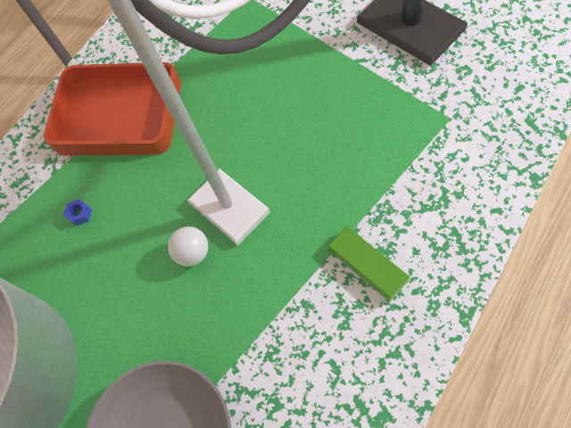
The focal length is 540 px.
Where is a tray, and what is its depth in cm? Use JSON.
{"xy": [110, 111], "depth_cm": 69.6}
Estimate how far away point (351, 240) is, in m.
0.570
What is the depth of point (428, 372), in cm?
52.5
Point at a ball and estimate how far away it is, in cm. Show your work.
Location: (187, 246)
Opposite edges: (187, 226), (187, 266)
Apparent size = 266 − 226 = 40 px
Physical size ≈ 4.1 cm
Distance from the camera = focal length × physical size / apparent size = 540 × 4.1 / 40 = 55.4 cm
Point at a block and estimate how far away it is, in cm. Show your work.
Location: (368, 263)
Opposite edges: (337, 236), (400, 289)
Apparent size = √((400 − 337)² + (289 − 236)²) = 82 px
Physical size ≈ 8.4 cm
Distance from the camera = focal length × physical size / apparent size = 540 × 8.4 / 82 = 55.3 cm
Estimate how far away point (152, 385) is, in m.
0.538
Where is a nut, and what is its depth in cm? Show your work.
Location: (73, 209)
Opposite edges: (67, 203), (88, 221)
Apparent size = √((88 − 67)² + (221 − 203)²) = 28 px
Physical size ≈ 3.3 cm
Distance from the camera = focal length × physical size / apparent size = 540 × 3.3 / 28 = 63.6 cm
